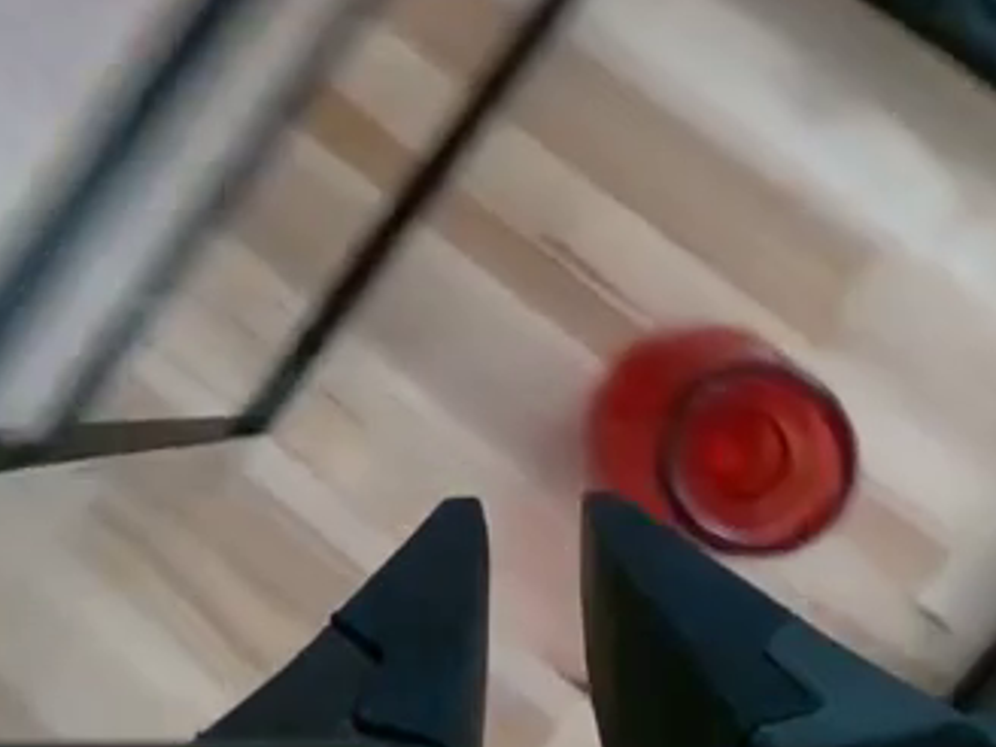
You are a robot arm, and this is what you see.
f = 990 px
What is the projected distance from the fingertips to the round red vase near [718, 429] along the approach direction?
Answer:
114 mm
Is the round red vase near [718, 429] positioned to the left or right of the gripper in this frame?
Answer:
right
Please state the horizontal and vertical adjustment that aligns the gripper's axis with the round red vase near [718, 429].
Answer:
55 mm right, then 38 mm down
